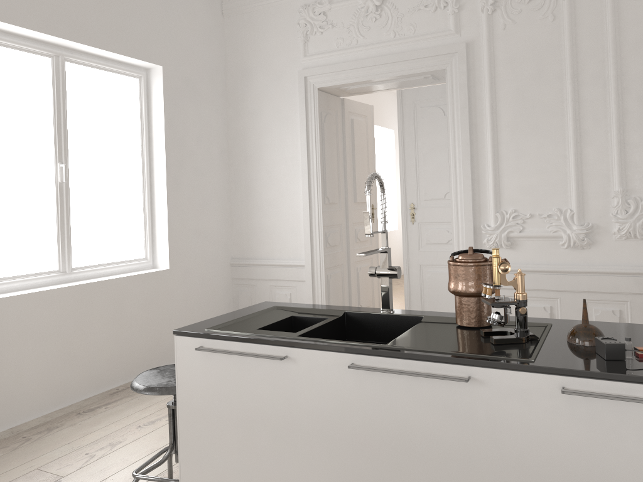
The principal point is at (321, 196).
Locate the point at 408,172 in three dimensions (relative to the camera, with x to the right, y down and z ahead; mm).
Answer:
(834, -233, 5321)

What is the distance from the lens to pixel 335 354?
1783mm

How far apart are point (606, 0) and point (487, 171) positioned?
1.47 metres

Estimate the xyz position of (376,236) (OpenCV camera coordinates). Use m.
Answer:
(0.61, 0.45, 6.13)

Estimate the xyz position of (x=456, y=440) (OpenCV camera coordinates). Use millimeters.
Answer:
(389, 703, 1602)

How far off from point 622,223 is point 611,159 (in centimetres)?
46

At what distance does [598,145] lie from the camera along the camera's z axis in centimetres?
405

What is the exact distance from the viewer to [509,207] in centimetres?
434

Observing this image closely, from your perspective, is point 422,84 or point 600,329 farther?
point 422,84

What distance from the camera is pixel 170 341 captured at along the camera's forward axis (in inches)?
189

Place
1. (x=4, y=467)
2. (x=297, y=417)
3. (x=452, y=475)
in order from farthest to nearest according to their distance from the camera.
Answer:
(x=4, y=467) > (x=297, y=417) > (x=452, y=475)

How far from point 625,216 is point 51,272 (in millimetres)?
4127

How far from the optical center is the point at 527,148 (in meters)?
4.28

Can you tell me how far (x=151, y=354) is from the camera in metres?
4.61

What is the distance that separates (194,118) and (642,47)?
369 cm

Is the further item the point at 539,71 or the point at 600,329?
the point at 539,71

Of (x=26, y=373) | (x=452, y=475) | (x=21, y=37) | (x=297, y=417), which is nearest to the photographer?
(x=452, y=475)

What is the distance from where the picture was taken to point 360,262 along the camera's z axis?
5817mm

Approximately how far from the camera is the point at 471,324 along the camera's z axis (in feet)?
6.46

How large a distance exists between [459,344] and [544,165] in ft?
9.34

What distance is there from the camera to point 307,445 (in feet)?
6.02

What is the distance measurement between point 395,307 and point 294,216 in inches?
94.9
